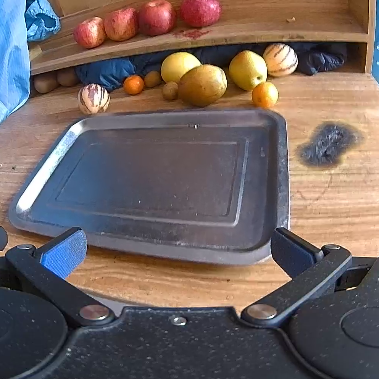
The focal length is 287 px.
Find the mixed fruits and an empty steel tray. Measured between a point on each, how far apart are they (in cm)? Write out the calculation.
Mixed fruits: pixel (202, 84), depth ≈ 35.1 cm
Empty steel tray: pixel (280, 165), depth ≈ 25.8 cm
Offset across the image ≈ 12.0 cm
Depth offset = 35.1 − 25.8 = 9.3 cm
Straight-line distance = √(offset across the image² + depth offset²) = √(12.0² + 9.3²) = 15.2 cm
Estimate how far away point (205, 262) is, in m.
0.204
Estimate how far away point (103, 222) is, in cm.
27.2
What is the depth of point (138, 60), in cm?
46.4
